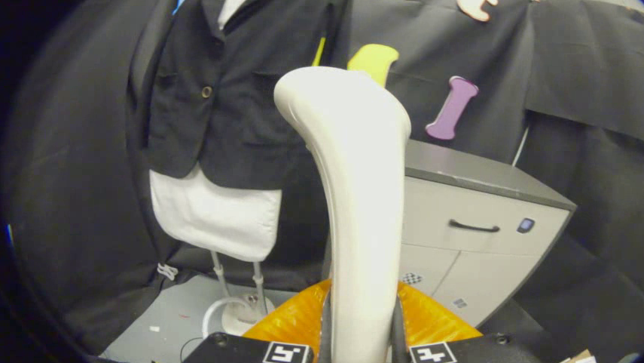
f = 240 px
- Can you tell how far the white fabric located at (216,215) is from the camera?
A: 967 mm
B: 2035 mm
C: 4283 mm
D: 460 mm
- D: 460 mm
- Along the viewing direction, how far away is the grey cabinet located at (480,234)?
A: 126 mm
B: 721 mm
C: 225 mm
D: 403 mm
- D: 403 mm
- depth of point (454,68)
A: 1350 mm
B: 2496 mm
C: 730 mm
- C: 730 mm
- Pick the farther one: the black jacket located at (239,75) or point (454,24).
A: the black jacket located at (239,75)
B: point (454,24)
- B: point (454,24)
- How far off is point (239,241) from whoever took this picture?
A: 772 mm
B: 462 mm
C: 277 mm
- B: 462 mm
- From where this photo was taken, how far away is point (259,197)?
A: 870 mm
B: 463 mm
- B: 463 mm
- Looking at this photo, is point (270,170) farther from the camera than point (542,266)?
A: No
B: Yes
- A: No
